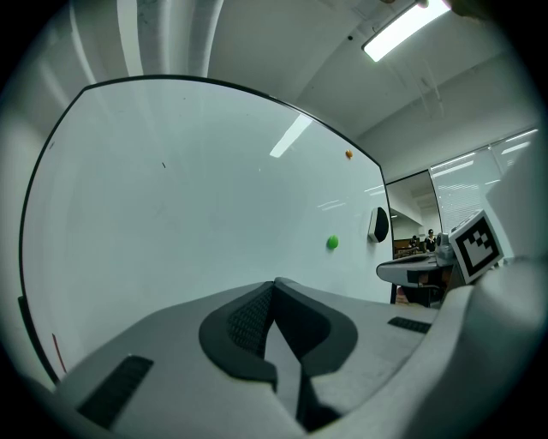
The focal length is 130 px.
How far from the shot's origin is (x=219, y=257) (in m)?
0.171

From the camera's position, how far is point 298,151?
0.892ft

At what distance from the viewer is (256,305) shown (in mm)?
79

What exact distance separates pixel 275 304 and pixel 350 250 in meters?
0.281

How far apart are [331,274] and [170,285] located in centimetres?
29.4

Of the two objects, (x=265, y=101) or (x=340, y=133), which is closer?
(x=265, y=101)

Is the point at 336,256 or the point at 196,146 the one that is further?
the point at 336,256

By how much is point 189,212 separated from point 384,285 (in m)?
0.649

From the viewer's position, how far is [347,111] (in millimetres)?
1655

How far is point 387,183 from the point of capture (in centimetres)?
190.0

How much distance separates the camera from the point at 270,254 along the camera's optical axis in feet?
0.672

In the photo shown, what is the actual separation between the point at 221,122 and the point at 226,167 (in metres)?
0.104

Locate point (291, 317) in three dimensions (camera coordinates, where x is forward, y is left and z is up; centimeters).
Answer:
(7.8, -1.2, -6.9)

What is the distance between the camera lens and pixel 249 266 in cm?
18.7

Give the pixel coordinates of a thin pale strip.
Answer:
[280,361]

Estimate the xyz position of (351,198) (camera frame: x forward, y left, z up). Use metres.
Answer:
(0.335, -0.222, 0.063)

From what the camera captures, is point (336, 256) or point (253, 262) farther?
point (336, 256)

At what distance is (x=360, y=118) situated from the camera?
1.724 meters
